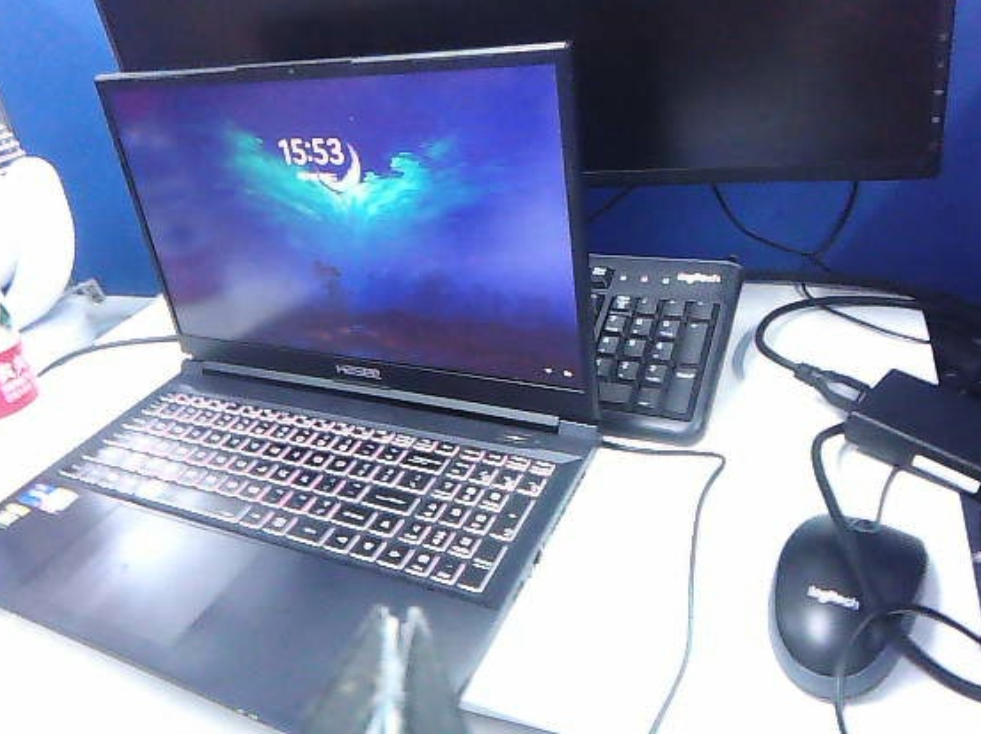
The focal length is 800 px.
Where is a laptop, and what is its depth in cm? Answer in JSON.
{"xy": [368, 437], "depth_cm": 54.0}
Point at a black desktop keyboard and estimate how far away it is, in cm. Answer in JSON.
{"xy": [664, 309], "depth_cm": 56.9}
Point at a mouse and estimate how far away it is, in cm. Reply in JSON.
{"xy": [818, 609], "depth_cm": 35.3}
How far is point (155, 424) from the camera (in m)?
0.597
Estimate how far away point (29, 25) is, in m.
0.943
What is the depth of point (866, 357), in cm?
57.4
